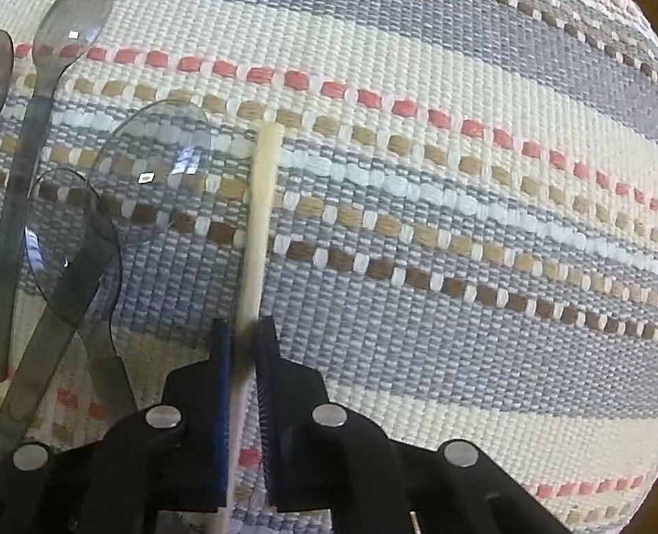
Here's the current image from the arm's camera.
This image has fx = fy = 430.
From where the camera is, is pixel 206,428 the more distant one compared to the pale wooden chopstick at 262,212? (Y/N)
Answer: N
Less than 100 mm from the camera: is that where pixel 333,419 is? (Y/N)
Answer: Y
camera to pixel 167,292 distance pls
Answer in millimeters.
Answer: 129
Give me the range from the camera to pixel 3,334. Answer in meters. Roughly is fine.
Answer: 0.12
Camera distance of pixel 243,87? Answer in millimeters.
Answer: 135
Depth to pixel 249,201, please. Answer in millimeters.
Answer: 132
